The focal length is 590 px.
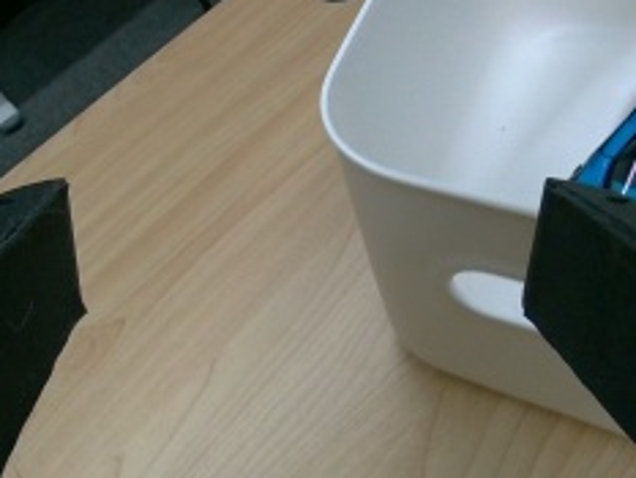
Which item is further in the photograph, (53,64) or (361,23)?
(53,64)

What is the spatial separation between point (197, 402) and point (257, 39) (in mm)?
284

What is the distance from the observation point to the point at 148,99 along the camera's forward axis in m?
0.44

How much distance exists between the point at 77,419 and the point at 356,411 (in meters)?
0.14

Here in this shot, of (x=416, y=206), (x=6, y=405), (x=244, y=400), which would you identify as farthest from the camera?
(x=244, y=400)

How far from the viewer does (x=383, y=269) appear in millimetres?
206

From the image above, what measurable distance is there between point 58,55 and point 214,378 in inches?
66.92

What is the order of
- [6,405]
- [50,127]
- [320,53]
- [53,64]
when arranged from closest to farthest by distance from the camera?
[6,405] < [320,53] < [50,127] < [53,64]

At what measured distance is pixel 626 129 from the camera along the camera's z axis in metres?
0.29

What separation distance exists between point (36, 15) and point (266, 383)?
198.8 centimetres

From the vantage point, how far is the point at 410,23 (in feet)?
0.78

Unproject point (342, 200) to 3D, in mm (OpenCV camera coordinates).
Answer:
(13, -22, 344)

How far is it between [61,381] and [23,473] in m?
0.05

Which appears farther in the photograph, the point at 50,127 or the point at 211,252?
the point at 50,127

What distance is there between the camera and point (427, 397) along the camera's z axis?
270 millimetres

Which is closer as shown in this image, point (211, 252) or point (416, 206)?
point (416, 206)

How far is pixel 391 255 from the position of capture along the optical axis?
19.2 centimetres

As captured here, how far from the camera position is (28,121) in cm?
155.1

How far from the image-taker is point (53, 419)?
0.980ft

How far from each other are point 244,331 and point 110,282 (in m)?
0.10

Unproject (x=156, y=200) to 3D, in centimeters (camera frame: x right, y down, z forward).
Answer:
(-10.4, -2.4, 37.3)

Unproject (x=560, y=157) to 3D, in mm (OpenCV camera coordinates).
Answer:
(127, -43, 323)

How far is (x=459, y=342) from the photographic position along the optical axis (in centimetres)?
22.5
